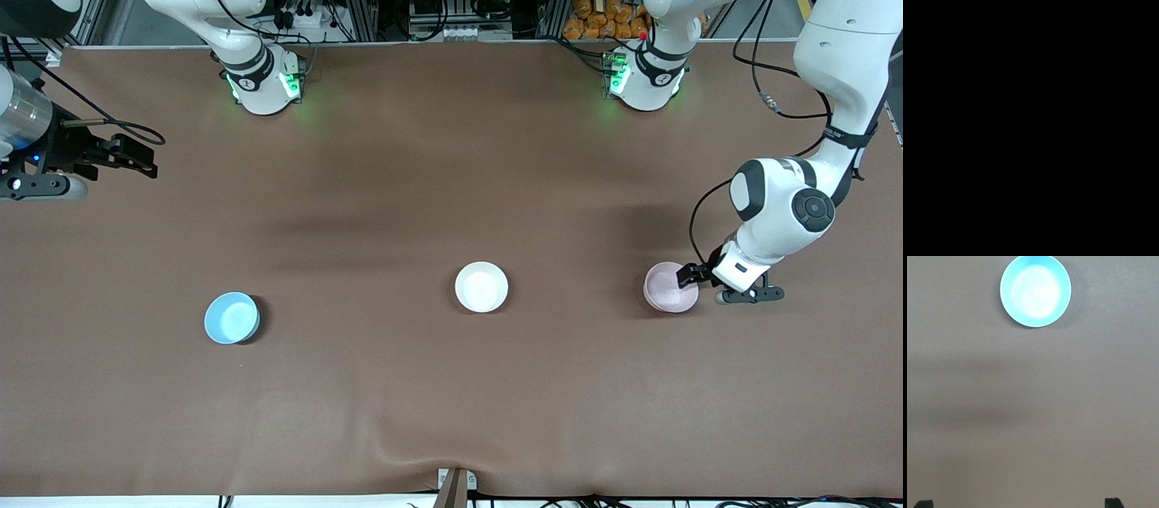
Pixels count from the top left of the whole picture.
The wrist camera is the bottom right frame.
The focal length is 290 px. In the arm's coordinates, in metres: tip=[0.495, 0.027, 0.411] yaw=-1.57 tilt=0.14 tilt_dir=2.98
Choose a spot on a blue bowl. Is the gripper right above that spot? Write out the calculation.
Blue bowl: at (1035, 291)
Going straight down, the gripper lands at: (1035, 374)
Gap right in the picture ≈ 0.002 m
Gap up in the picture ≈ 0.154 m
Picture right, in the arm's axes = (cos(yaw), sin(yaw)) = (cos(-1.57), sin(-1.57)) = (0.001, -1.000)
Picture up, in the arm's axes = (-sin(yaw), cos(yaw)) = (1.000, 0.001)
Move = gap right × picture right + gap up × picture up = 0.002 × (0.001, -1.000) + 0.154 × (1.000, 0.001) = (0.154, -0.002) m
Target = tip + move = (0.495, 0.027) + (0.154, -0.002) = (0.649, 0.025) m
Distance to move = √(0.154² + (-0.002)²) = 0.154 m
Lined up (within 0.02 m)? 0.154 ≥ 0.02, so no
